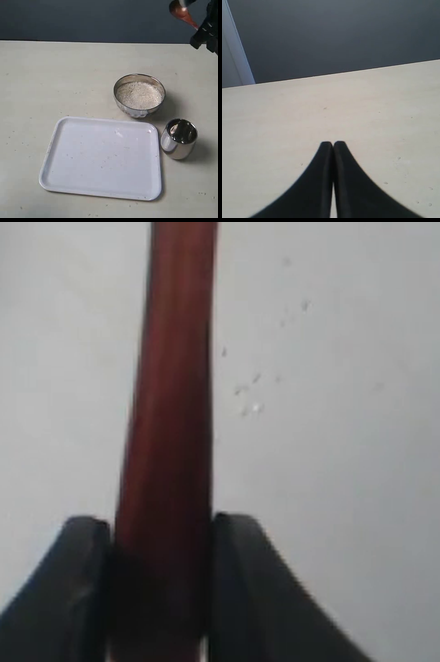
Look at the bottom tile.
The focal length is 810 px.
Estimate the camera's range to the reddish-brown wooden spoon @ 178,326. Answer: 10.0 centimetres or so.
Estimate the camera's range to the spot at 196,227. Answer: 9.5 centimetres or so.
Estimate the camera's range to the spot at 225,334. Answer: 32.4 centimetres or so.
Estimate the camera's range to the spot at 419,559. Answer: 40.2 centimetres or so.
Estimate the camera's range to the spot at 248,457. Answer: 34.7 centimetres or so.
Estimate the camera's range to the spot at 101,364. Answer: 30.8 centimetres or so.
